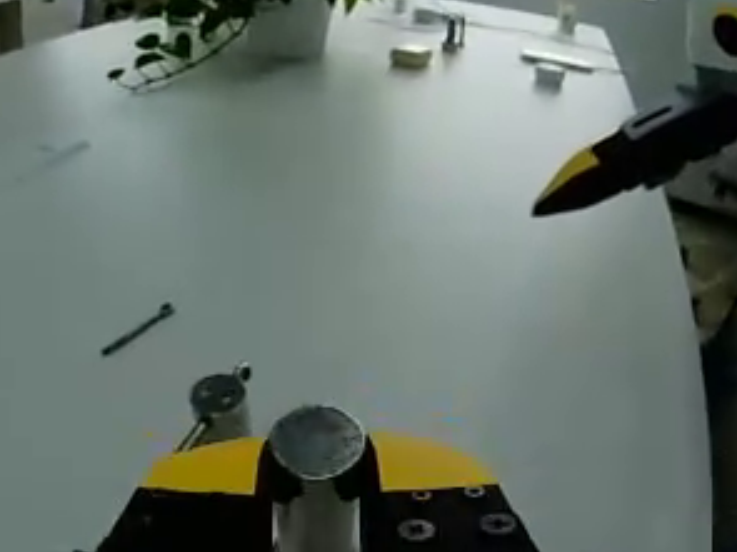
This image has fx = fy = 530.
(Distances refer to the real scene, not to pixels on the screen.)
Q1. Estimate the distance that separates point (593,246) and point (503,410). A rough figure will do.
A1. Approx. 8 in

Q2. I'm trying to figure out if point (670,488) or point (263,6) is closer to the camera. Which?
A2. Point (670,488)

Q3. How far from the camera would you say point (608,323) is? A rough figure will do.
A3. Approx. 12 in

